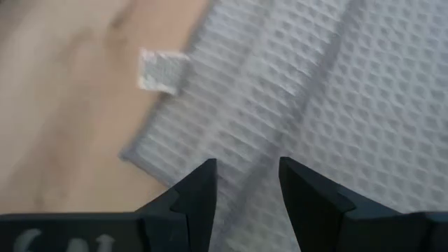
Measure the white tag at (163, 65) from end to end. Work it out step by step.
Real size ≈ 2.6 cm
Edges: (160, 91), (165, 51)
Size in pixels = √((165 − 160)² + (91 − 51)²) = 40 px
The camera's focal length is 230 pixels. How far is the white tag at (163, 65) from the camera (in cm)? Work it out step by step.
Distance = focal length × real size / size in pixels = 230 × 2.6 / 40 = 14.9 cm
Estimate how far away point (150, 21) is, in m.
0.146
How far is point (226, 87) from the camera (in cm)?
13.1
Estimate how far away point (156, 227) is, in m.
0.039
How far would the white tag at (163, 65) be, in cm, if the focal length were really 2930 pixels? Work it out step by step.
Distance = focal length × real size / size in pixels = 2930 × 2.6 / 40 = 190.4 cm
